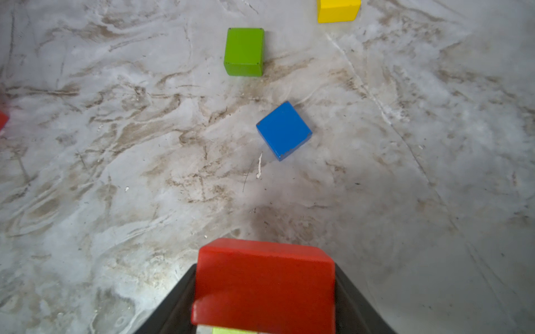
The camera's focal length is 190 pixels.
<question>I'd like to know the width of the green cube at column 244, row 52. In centimetres, please.</question>
<answer>3</answer>
<question>I'd like to know the width of the dark blue cube at column 283, row 130. In centimetres, please.</question>
<answer>3</answer>
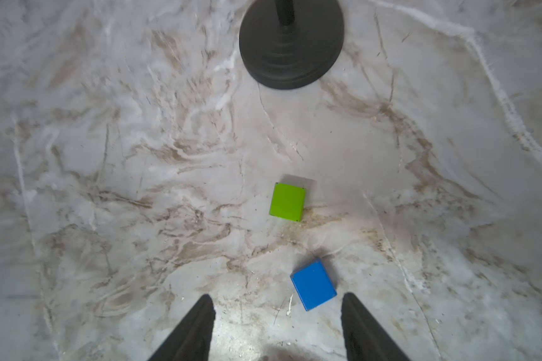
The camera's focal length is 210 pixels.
<question>I'd like to know the width of the loose blue cube at column 314, row 284. In centimetres, please.</question>
<answer>3</answer>
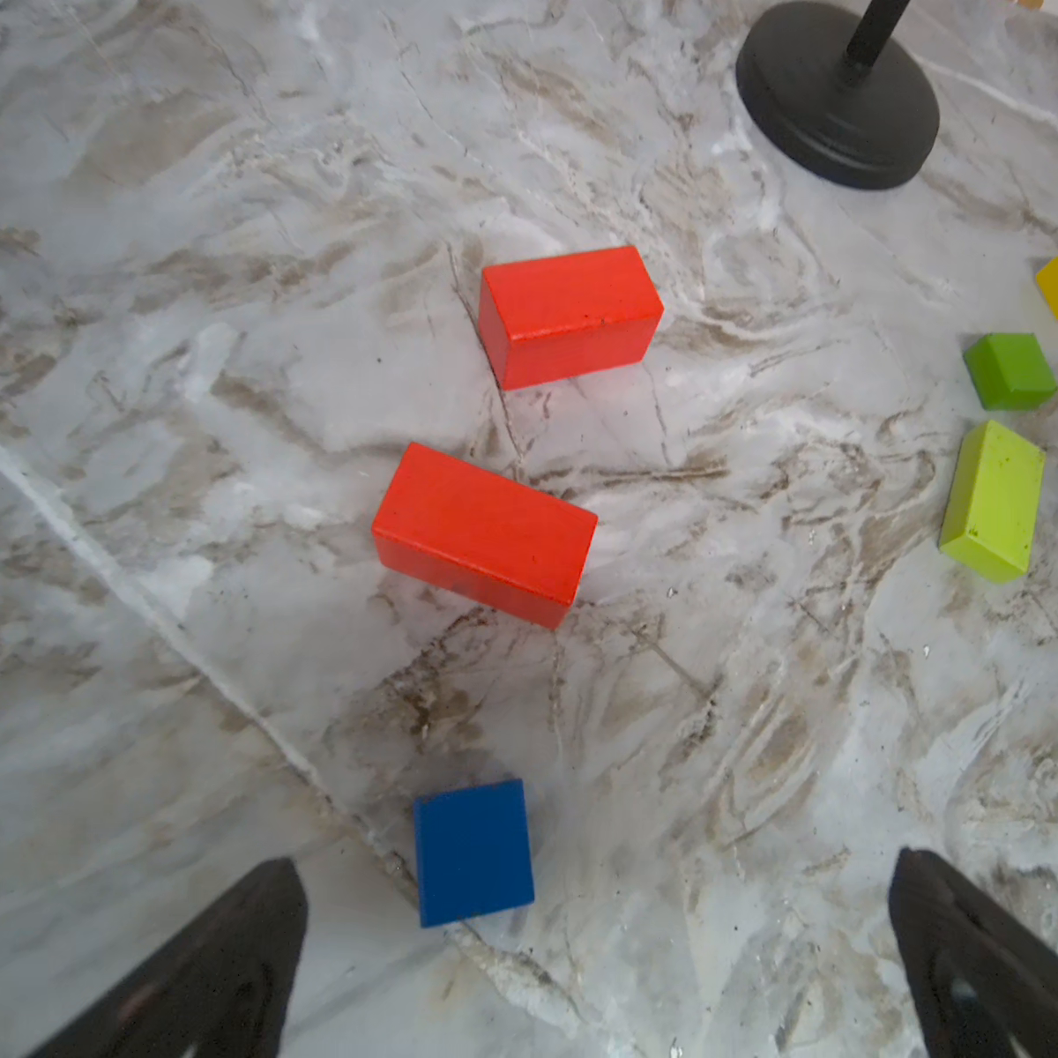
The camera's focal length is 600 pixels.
<question>I'd like to know the width of the dark blue block at column 473, row 852. In centimetres, please.</question>
<answer>3</answer>
